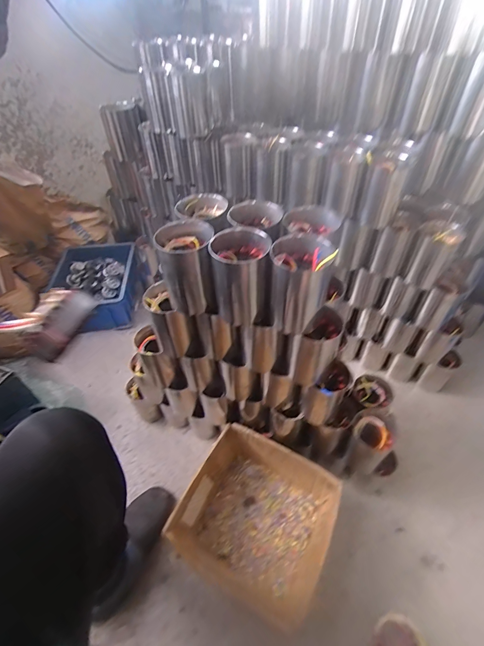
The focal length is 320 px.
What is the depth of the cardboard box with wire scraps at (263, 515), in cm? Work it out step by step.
Endpoints: (188, 485), (324, 564)
Real size ≈ 36.1 cm
Apparent size = sqrt((324 - 188)^2 + (564 - 485)^2) = 157 px
Depth = focal length * real size / apparent size = 320 * 36.1 / 157 = 73.6 cm
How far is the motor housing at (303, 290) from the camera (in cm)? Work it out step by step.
Endpoints: (299, 233), (299, 334)
Real size ≈ 16.2 cm
Apparent size = 334 - 233 = 101 px
Depth = focal length * real size / apparent size = 320 * 16.2 / 101 = 51.3 cm
